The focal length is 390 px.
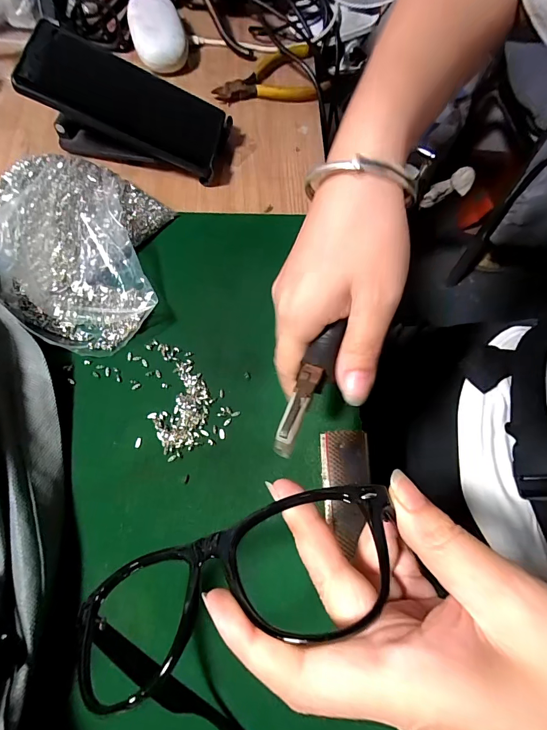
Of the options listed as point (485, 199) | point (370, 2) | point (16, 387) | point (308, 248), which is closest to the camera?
point (308, 248)

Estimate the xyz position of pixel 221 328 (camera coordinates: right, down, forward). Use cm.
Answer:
(-4.3, -2.9, 30.8)

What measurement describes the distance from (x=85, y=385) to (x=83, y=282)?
0.08 metres

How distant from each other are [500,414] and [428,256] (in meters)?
1.15

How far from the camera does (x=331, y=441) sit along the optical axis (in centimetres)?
28.0

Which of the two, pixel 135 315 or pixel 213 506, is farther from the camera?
pixel 135 315

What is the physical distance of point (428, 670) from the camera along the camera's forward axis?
114mm

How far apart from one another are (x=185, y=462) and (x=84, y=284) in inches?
6.30

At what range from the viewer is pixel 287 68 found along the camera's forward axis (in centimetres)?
43.0

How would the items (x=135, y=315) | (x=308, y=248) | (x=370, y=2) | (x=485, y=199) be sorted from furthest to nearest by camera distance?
(x=485, y=199) → (x=370, y=2) → (x=135, y=315) → (x=308, y=248)

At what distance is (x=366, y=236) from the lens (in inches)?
6.93

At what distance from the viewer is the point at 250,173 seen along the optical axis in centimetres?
36.9

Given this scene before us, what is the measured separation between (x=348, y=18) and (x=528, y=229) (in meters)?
0.82

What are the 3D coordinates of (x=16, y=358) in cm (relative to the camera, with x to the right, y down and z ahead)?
(-18.0, -0.5, 25.6)

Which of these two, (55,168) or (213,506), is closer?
(213,506)

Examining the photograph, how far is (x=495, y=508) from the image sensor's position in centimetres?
29.7

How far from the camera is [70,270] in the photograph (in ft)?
0.96

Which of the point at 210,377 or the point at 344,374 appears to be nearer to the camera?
the point at 344,374

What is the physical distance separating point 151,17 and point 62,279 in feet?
0.98

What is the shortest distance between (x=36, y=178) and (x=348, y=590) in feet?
1.17

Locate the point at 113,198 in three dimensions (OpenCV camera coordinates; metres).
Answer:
(-0.134, -0.138, 0.312)

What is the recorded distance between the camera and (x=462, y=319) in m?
1.35

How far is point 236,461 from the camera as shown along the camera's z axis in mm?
272
